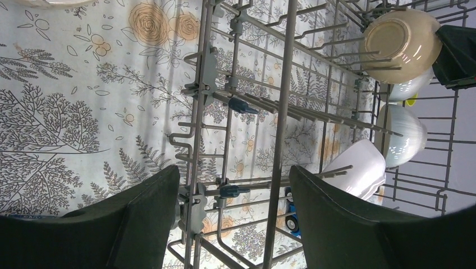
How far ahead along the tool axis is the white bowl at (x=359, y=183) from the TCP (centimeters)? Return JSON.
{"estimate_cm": 6.8}
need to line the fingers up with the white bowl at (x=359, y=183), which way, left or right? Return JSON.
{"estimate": "right"}
